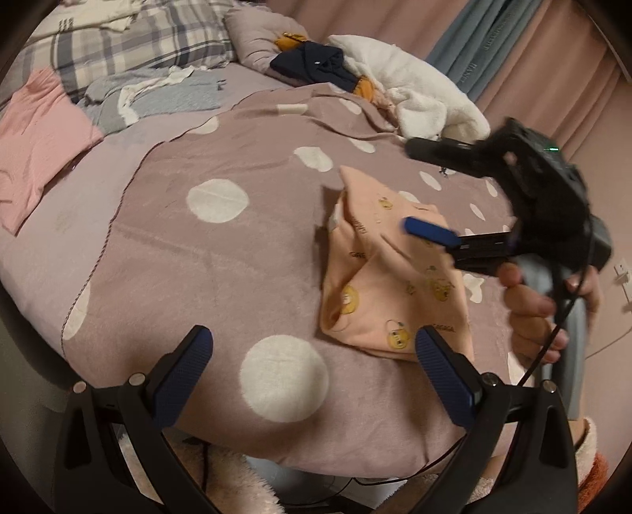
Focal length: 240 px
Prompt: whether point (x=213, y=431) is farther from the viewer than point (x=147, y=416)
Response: yes

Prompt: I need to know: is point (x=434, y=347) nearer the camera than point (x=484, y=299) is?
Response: yes

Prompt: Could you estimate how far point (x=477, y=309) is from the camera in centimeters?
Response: 30.1 cm

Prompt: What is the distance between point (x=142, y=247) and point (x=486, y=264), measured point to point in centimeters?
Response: 29.5 cm

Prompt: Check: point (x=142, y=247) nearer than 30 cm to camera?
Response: yes

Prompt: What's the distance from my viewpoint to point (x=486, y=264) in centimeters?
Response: 17.3 cm

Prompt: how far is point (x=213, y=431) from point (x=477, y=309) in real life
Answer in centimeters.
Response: 36.0 cm

